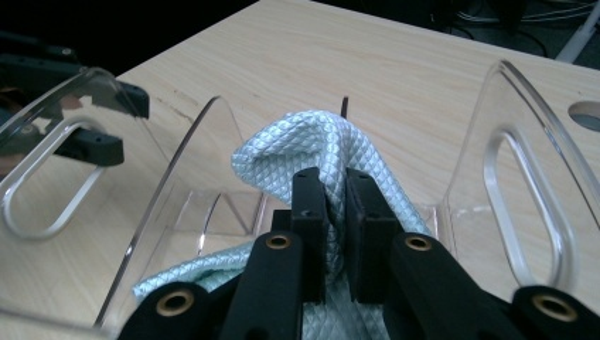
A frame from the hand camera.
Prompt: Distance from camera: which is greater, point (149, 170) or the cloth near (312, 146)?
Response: Point (149, 170)

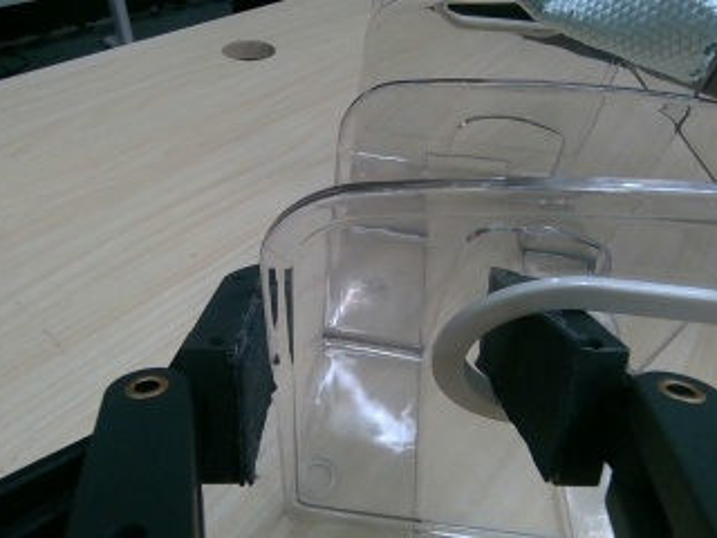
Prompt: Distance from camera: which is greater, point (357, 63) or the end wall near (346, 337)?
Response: Point (357, 63)

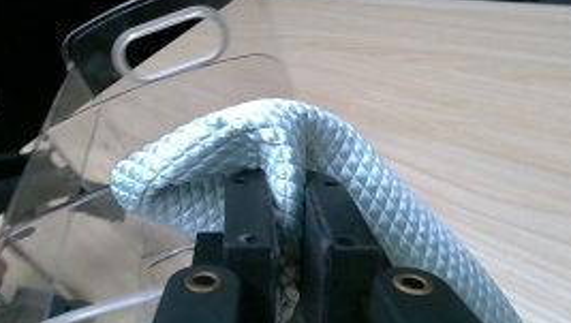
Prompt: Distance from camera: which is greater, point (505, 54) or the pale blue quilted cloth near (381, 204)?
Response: Point (505, 54)

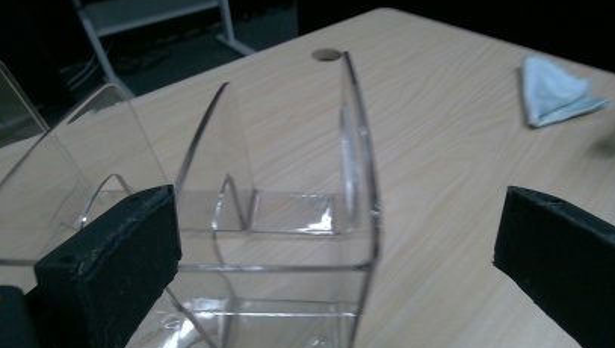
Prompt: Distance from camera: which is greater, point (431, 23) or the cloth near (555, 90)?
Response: Point (431, 23)

